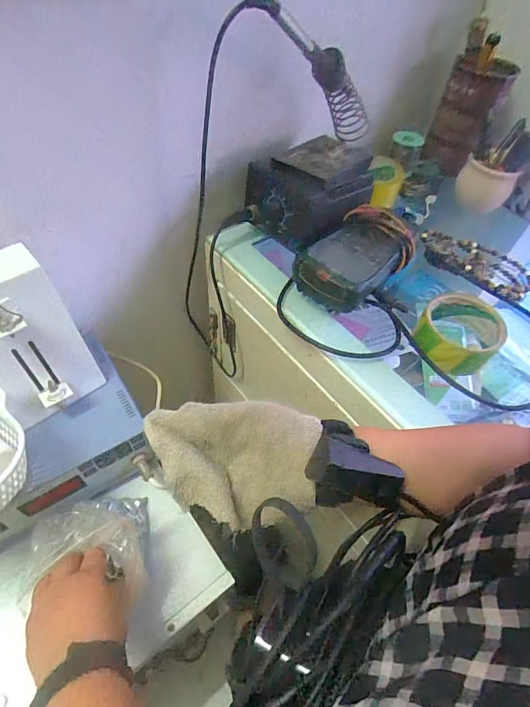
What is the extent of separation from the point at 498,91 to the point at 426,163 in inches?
6.06

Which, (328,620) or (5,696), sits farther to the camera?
(5,696)

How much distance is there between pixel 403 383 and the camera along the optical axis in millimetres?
434

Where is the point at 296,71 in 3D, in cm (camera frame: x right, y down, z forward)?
(3.7, -33.6, 46.0)

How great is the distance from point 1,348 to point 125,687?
320 mm

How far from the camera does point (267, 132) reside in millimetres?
585

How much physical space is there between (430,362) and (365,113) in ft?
1.77

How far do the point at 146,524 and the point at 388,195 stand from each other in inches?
23.90

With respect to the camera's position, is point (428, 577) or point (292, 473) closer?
point (428, 577)

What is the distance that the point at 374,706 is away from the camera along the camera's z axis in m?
0.18

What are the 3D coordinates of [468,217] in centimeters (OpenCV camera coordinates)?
(44.0, -29.4, 83.6)

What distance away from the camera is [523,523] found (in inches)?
7.90

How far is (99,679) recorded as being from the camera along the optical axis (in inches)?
10.75

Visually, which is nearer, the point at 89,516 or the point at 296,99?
the point at 89,516

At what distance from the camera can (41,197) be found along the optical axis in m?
0.53

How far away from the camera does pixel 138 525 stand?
46.0 centimetres

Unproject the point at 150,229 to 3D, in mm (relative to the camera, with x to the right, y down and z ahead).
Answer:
(-171, -184, 576)

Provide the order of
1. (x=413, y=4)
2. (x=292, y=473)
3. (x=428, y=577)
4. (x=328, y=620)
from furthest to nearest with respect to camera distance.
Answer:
(x=413, y=4)
(x=292, y=473)
(x=328, y=620)
(x=428, y=577)

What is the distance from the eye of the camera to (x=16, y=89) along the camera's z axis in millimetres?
430

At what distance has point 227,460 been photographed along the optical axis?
0.34 m

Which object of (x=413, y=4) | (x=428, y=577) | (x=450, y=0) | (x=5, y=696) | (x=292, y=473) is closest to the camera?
(x=428, y=577)

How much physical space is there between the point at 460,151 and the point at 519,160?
135mm

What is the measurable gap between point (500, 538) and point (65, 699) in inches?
11.72
